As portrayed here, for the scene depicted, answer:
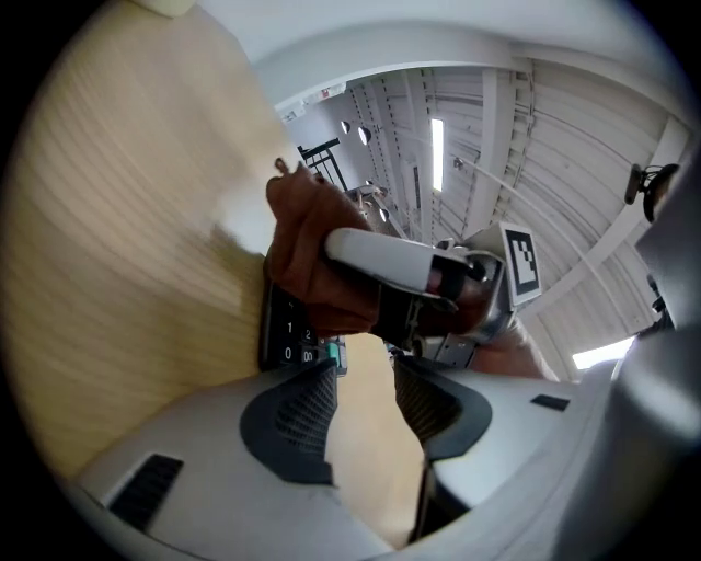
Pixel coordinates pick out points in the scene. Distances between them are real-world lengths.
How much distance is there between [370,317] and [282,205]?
0.113 meters

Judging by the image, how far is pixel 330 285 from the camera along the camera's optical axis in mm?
122

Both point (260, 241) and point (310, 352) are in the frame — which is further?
point (260, 241)

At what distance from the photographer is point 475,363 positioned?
0.408 ft

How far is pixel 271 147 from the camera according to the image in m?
0.241

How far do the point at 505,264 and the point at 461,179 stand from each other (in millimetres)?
3419

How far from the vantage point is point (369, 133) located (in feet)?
12.015

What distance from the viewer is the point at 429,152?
2.842 metres

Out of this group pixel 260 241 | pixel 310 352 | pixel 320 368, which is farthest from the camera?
pixel 260 241

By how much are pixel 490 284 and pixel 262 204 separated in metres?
0.238

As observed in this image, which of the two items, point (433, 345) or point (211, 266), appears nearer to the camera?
point (211, 266)

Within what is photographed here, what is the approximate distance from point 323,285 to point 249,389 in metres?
0.087

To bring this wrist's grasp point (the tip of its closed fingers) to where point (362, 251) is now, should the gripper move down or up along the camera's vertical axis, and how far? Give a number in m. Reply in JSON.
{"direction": "up", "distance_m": 0.070}

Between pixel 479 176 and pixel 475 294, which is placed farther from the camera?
pixel 479 176

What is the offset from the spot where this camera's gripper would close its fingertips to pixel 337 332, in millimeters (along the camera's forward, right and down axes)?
(22, -29, -6)

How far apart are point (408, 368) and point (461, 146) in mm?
3351

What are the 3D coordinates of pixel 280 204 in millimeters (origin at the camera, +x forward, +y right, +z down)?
(115, -64, -55)

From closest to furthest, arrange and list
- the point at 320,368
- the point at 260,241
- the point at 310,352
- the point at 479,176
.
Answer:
the point at 320,368 → the point at 310,352 → the point at 260,241 → the point at 479,176

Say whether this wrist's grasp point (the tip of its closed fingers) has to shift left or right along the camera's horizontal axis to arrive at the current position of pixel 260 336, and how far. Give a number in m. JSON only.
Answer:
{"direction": "left", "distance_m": 0.075}

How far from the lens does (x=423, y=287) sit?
0.368 feet

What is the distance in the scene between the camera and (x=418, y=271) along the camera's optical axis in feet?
0.370

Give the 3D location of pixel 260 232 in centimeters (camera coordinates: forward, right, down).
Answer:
(13.9, -9.8, -4.0)

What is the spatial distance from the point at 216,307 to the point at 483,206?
120.15 inches

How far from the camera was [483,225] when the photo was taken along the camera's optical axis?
8.140ft

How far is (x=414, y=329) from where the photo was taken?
0.482ft

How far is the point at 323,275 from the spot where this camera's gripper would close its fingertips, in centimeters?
6.6

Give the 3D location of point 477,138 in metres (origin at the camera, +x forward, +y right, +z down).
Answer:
(1.686, 1.654, -1.992)
